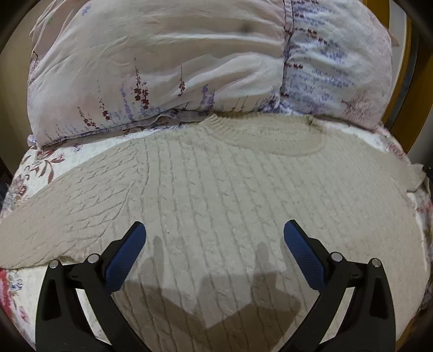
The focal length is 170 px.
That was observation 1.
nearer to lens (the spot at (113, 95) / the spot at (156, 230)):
the spot at (156, 230)
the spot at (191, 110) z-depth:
0.240m
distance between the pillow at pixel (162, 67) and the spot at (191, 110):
0.084m
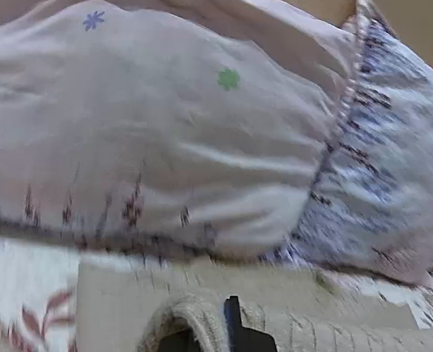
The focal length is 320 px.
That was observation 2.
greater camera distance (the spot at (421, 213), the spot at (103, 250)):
the spot at (421, 213)
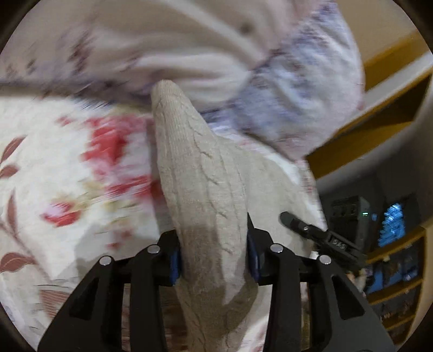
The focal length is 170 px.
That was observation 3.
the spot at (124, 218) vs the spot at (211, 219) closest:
the spot at (211, 219)
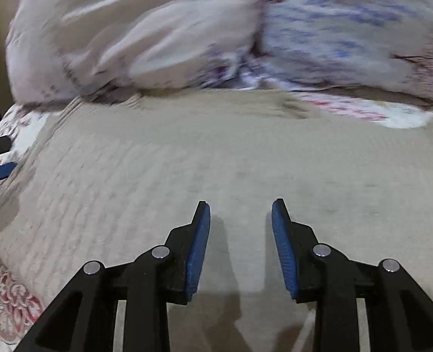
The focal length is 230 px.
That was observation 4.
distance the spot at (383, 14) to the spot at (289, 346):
0.272m
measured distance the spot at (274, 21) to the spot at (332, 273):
0.245m
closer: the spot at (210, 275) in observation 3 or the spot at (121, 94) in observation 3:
the spot at (210, 275) in observation 3
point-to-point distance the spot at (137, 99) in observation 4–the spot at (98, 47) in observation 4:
0.084m
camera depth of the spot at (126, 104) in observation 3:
0.163m
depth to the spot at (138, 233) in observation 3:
0.123m
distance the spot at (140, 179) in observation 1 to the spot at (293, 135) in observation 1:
0.229m
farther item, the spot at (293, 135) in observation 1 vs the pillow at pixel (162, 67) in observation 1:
the spot at (293, 135) in observation 1
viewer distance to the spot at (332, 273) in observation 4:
0.065m
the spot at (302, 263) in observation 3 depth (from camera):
0.069m
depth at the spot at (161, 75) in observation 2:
0.275m
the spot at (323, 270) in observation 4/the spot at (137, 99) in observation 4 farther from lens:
the spot at (137, 99) in observation 4
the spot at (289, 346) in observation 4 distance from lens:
0.089m
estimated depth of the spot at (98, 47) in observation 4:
0.226m
